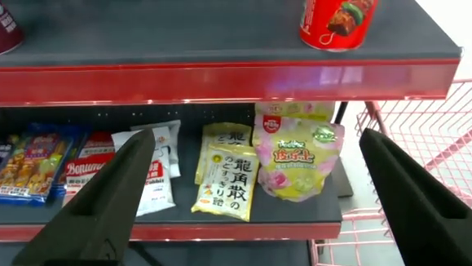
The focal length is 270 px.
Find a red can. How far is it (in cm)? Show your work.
Position in the image: (335, 24)
Opposite edges: (300, 25), (369, 25)
Size in pixels = 369 - 300 = 69 px
Physical size ≈ 6.4 cm
Distance from the camera = focal length × physical size / size in pixels = 270 × 6.4 / 69 = 25.0 cm
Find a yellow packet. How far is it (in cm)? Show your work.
Position in the image: (224, 197)
Opposite edges: (204, 176), (253, 185)
Size in pixels = √((253 - 204)² + (185 - 176)²) = 50 px
Physical size ≈ 11.9 cm
Distance from the camera = focal length × physical size / size in pixels = 270 × 11.9 / 50 = 64.3 cm
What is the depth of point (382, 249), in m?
0.981
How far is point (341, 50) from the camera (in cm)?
26.2
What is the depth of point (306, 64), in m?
0.265
